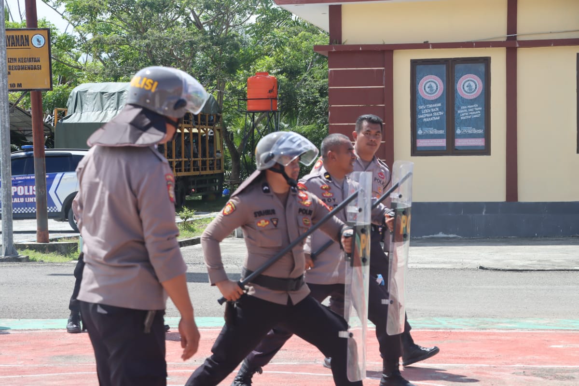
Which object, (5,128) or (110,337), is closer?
(110,337)

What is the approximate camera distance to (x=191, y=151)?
2419cm

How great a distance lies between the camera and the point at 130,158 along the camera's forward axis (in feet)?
9.77

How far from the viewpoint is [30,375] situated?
5.68 metres

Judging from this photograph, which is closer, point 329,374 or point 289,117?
point 329,374

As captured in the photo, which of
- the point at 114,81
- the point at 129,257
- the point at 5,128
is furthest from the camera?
the point at 114,81

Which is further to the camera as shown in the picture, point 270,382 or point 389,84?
point 389,84

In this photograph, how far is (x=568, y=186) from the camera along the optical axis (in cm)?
1512

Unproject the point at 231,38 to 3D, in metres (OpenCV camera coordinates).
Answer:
(-2.01, -5.32, 27.16)

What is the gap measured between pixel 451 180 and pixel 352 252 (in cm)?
1159

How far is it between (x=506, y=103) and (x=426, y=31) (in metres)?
2.07

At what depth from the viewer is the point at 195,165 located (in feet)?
81.8

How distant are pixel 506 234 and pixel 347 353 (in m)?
11.8

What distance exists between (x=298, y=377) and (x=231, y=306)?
155cm

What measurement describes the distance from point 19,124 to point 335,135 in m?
25.6

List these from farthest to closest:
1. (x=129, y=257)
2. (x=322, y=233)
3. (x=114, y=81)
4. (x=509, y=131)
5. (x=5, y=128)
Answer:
(x=114, y=81) → (x=509, y=131) → (x=5, y=128) → (x=322, y=233) → (x=129, y=257)

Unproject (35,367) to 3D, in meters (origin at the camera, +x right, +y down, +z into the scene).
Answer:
(-1.92, 1.32, 5.94)

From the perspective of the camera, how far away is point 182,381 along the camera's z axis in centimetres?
545

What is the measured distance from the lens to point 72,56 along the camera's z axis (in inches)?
1416

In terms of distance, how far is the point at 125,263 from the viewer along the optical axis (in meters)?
3.01

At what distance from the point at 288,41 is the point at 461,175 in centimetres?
1561

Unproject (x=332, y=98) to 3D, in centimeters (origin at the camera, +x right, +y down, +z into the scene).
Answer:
(83, -183, 1520)

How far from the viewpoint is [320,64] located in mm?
29219
